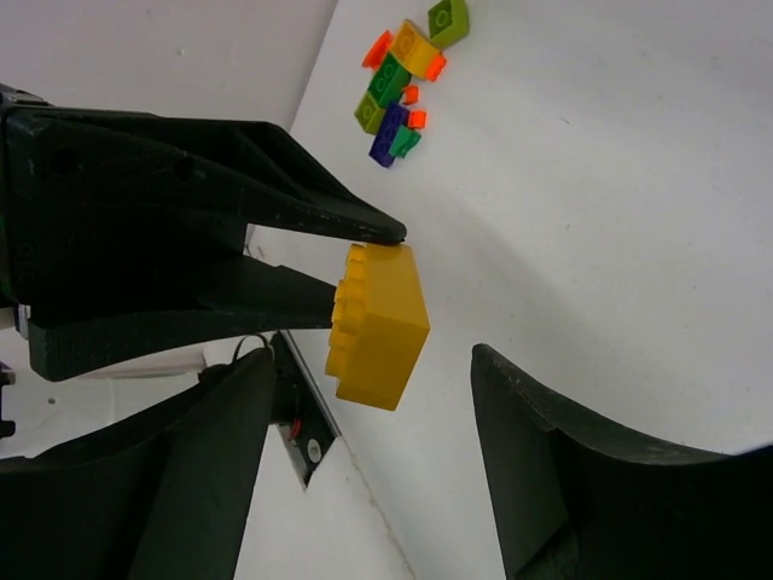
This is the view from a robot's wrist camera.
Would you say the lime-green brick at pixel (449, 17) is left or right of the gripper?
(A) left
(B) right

(B)

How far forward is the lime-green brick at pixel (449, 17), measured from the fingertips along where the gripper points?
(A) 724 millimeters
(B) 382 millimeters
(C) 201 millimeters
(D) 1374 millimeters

(B)

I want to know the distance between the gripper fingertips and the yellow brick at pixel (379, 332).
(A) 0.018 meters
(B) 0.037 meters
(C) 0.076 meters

(A)

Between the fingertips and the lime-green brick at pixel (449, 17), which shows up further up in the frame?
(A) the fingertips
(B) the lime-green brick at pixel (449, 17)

(B)

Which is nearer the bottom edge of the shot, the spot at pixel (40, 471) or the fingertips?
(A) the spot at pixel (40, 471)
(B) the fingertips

(A)

